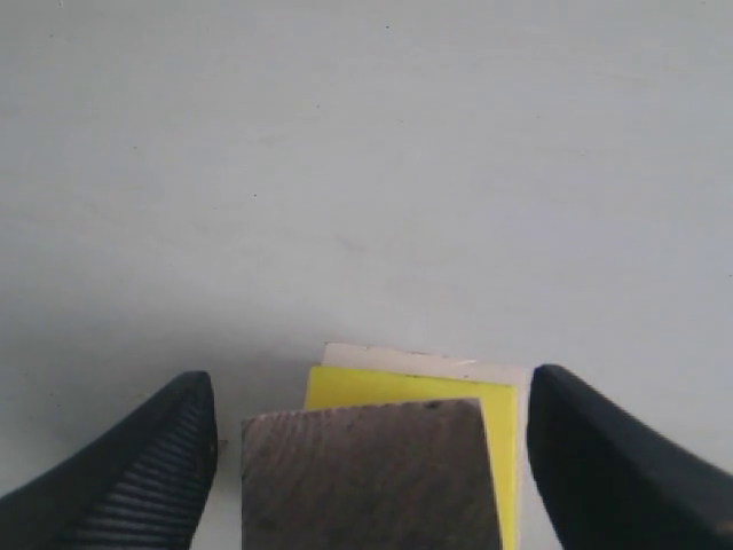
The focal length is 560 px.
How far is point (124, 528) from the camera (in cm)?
7.9
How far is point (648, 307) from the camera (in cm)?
29.2
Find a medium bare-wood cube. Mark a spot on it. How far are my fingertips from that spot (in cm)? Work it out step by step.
Where the fingertips would meet: pixel (371, 411), depth ≈ 12.0 cm
Medium bare-wood cube: pixel (372, 476), depth ≈ 10.8 cm
Forward = object depth − fingertip depth = 10.8 − 12.0 = -1.2 cm
Right of the fingertips ≈ 0.0 cm
Down from the fingertips ≈ 0.9 cm
Distance = √(forward² + right² + down²) = √((-1.2)² + 0.0² + 0.9²) = 1.5 cm
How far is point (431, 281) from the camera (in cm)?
31.2
